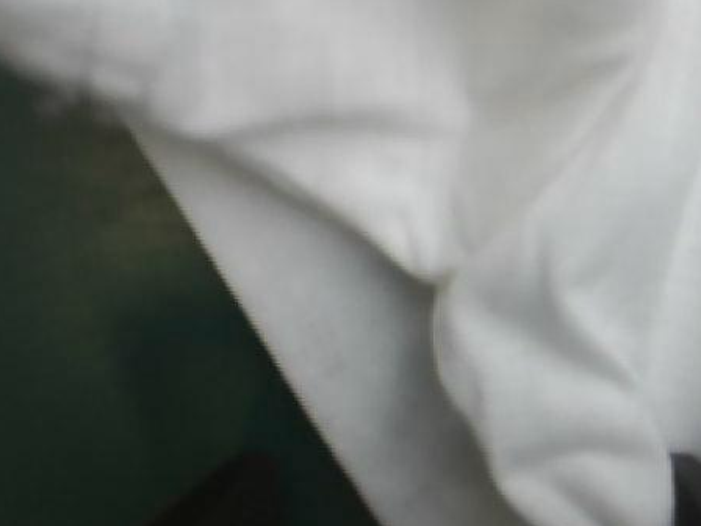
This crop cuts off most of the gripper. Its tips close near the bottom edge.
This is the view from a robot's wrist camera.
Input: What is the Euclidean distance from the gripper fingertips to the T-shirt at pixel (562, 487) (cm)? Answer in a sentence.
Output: Right now, the T-shirt at pixel (562, 487) is 2.2 cm from the gripper tips.
